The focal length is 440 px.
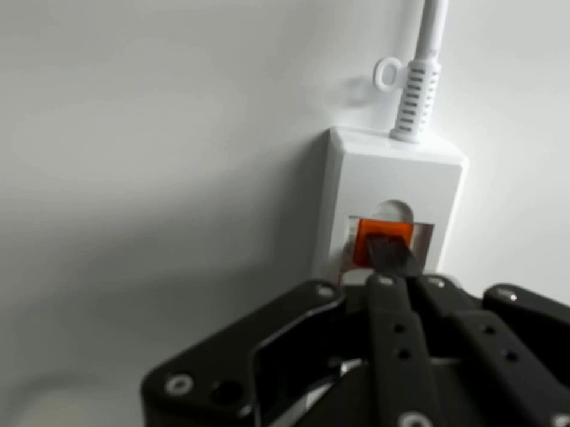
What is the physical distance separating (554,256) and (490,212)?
0.04 metres

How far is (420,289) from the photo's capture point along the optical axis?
0.12 metres

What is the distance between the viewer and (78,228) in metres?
0.21

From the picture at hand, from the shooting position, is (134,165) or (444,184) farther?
(134,165)

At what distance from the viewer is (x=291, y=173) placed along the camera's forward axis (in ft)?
0.65

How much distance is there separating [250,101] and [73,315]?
0.476 ft

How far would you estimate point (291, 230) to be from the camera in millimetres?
208

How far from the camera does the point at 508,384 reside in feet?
0.25

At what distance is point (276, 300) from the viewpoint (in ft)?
0.38

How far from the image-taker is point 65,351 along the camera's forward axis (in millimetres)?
240

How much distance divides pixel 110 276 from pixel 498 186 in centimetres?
19.2

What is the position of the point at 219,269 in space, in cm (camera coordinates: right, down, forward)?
(-3.2, 2.8, 21.8)

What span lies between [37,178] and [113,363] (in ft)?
0.35

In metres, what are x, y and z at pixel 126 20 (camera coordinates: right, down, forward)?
(-0.062, -0.076, 0.176)

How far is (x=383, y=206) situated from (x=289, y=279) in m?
0.07

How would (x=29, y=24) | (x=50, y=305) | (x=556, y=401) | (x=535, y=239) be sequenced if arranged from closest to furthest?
(x=556, y=401) → (x=29, y=24) → (x=535, y=239) → (x=50, y=305)

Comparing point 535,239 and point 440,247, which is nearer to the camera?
point 440,247

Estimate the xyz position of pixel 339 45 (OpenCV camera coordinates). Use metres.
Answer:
(0.022, -0.068, 0.176)

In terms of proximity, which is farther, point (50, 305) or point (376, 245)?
point (50, 305)

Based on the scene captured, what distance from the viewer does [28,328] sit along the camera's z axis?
9.25 inches

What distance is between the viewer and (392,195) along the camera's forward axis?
0.16 metres

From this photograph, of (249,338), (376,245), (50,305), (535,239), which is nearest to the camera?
(249,338)

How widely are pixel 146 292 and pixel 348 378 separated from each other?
157mm
